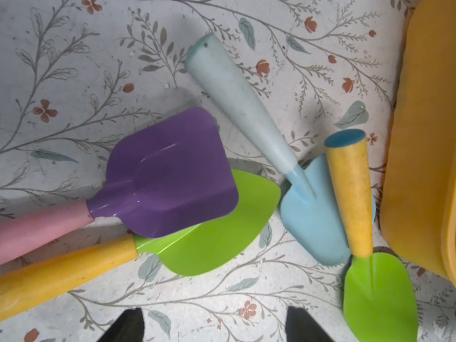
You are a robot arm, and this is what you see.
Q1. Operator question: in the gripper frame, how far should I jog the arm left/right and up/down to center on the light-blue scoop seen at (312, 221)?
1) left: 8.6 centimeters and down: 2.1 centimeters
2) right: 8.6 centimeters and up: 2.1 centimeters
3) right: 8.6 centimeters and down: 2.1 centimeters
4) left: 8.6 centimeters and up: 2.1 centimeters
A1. 3)

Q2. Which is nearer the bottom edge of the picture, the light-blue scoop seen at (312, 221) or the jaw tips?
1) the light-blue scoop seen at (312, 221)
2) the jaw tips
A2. 2)

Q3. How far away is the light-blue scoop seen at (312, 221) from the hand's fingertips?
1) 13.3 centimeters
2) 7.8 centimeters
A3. 1)

